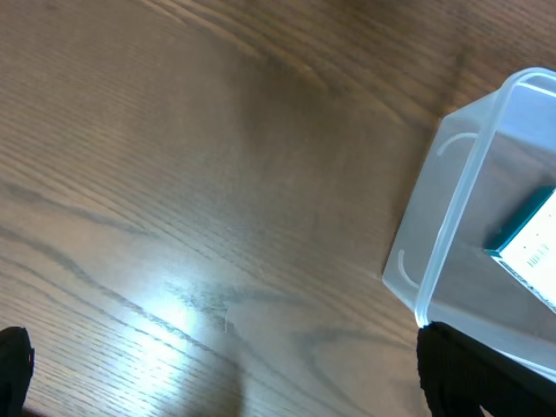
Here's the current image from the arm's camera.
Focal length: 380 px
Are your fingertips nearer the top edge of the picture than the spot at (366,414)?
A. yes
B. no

A. yes

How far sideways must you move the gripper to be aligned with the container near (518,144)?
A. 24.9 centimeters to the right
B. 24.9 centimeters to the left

A. 24.9 centimeters to the right

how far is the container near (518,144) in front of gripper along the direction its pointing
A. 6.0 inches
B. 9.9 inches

B. 9.9 inches

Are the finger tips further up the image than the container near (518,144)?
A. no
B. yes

A. no

